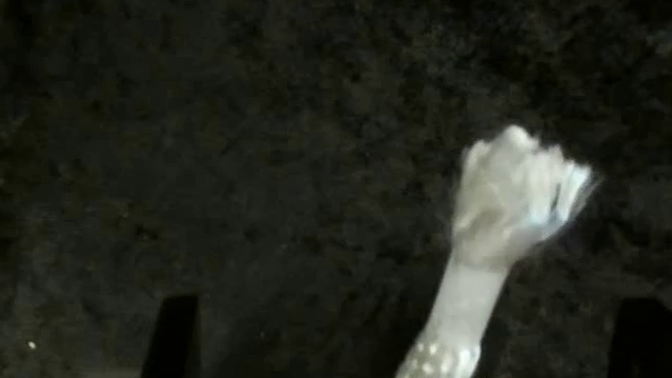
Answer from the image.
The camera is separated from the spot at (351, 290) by 9 in.
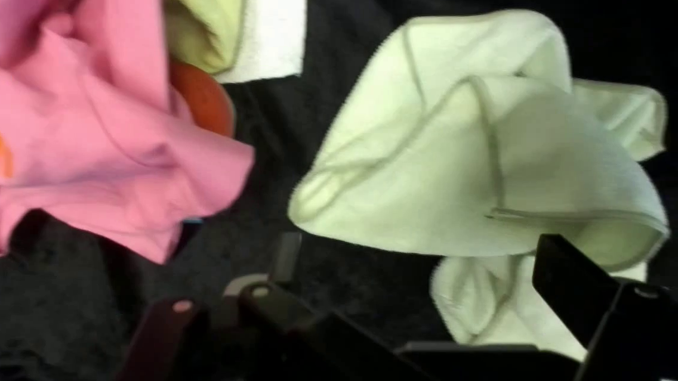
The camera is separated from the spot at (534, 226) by 11 in.
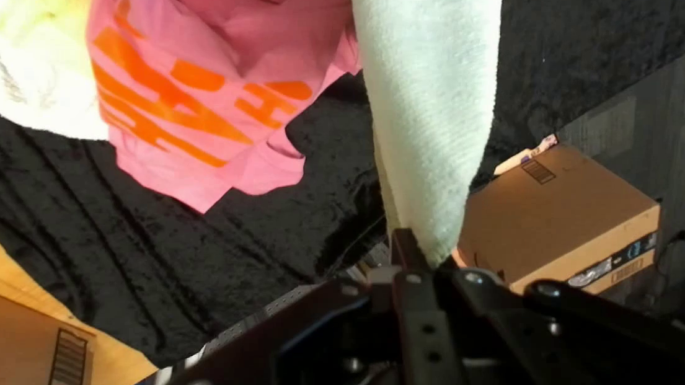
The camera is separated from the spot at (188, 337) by 23 in.
